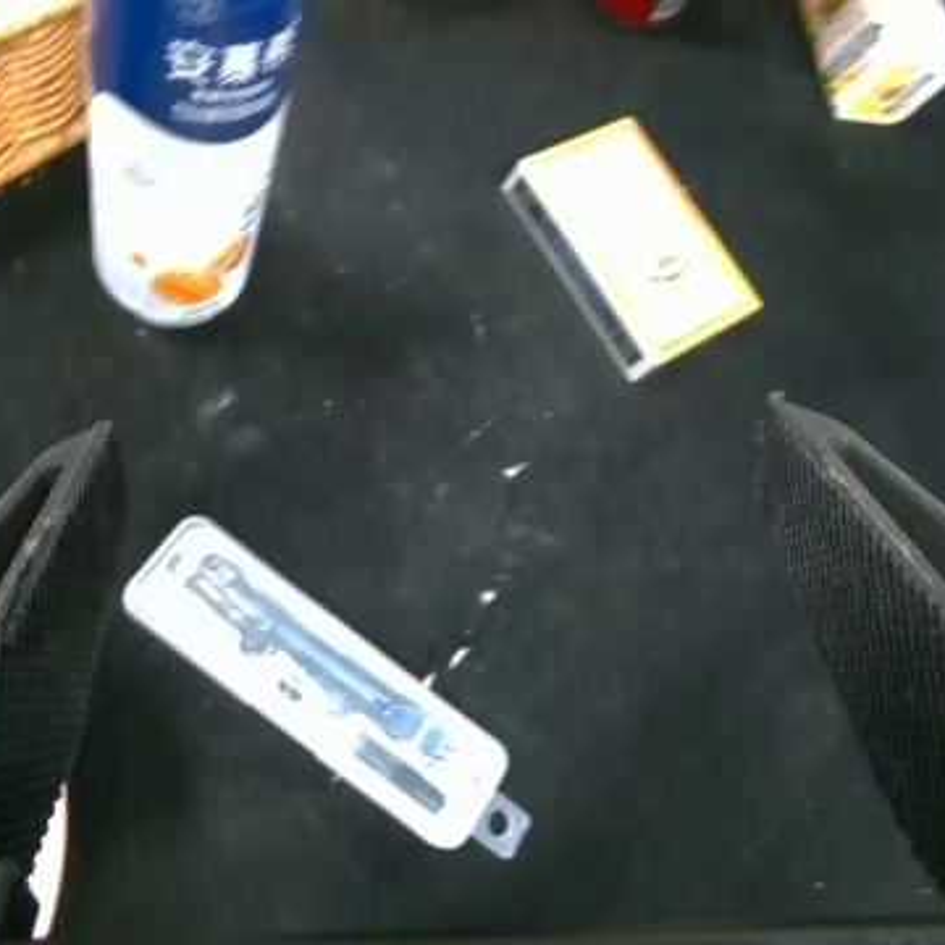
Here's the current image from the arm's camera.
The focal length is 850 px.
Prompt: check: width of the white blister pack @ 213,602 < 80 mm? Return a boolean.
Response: true

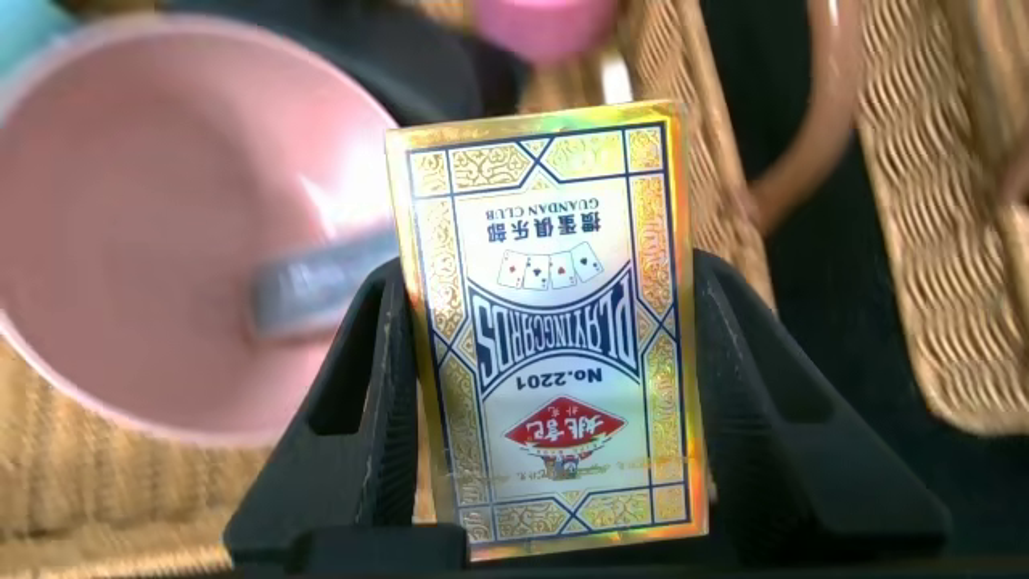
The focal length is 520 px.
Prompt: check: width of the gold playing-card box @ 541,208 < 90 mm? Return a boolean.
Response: true

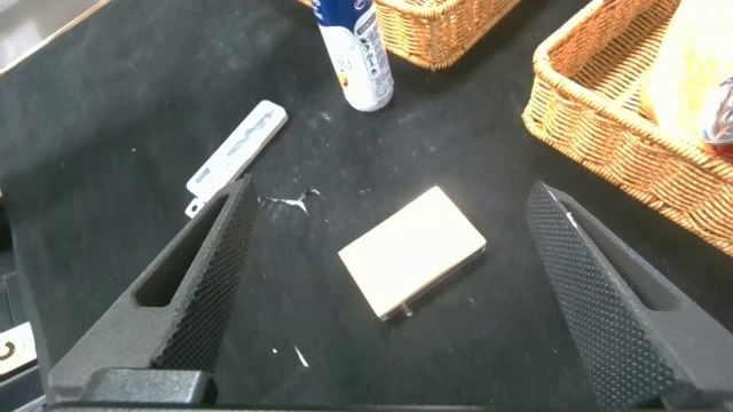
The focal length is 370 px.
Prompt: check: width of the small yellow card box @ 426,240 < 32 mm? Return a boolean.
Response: false

